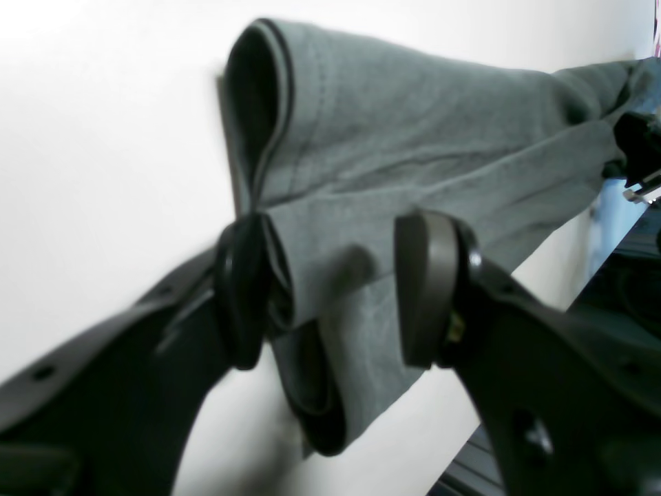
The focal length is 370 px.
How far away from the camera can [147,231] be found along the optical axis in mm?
115

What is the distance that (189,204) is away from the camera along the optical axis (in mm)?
122

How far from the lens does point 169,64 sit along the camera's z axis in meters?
0.111

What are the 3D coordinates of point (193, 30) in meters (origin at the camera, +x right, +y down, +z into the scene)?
(-0.041, -0.065, 0.114)

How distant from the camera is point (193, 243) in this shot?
125 millimetres

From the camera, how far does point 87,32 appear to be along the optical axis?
9.8 cm

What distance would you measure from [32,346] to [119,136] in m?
0.062

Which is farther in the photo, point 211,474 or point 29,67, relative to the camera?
point 211,474

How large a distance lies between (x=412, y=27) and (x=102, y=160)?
15.2cm

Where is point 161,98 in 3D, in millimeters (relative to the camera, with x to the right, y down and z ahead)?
(-50, -44, 112)

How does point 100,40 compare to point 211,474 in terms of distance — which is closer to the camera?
point 100,40

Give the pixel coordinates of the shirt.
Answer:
(416,151)

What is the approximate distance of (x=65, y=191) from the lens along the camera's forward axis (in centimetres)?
10.1

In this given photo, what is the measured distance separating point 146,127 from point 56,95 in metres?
0.021

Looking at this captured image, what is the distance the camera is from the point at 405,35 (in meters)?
0.178

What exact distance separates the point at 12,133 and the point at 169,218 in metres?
0.042

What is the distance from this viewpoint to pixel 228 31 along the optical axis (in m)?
0.119
